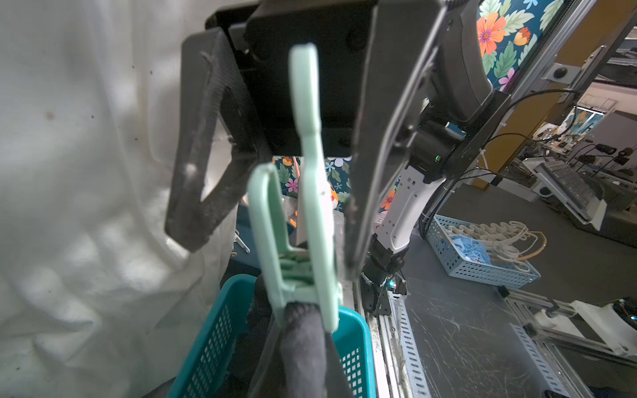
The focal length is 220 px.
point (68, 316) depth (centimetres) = 25.5
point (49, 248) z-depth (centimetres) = 22.4
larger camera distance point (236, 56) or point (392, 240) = point (392, 240)
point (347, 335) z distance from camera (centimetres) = 41.2
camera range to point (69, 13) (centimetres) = 16.1
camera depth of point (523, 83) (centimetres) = 61.4
